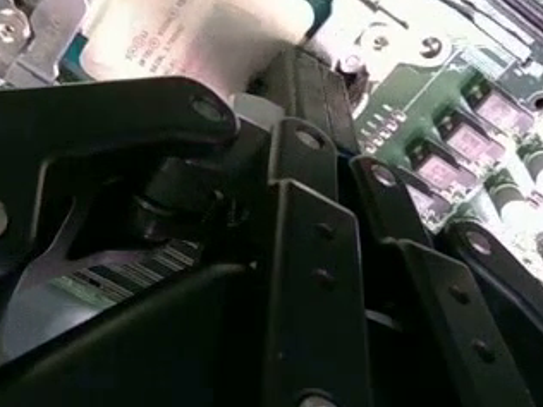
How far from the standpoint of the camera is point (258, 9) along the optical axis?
0.145 metres

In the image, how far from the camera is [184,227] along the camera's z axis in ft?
0.373

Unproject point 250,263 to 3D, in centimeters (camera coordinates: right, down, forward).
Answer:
(-0.3, 0.8, 9.3)

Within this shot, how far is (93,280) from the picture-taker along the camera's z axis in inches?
7.90

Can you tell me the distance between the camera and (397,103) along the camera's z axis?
6.58 inches

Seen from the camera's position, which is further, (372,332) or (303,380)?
(372,332)

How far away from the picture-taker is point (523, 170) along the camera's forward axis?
17.8 centimetres

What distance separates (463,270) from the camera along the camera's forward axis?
0.345 ft

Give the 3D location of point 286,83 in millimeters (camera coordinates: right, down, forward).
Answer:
(3, -26, 146)

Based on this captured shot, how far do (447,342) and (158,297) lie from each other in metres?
0.036

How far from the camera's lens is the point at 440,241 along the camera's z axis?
124 mm

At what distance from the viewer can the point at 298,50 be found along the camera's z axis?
159mm

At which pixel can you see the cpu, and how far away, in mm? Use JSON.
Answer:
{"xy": [174, 4], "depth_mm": 144}

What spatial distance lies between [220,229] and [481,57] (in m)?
0.085

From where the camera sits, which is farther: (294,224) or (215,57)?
(215,57)

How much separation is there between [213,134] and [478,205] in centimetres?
10.0

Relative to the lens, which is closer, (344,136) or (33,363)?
(33,363)
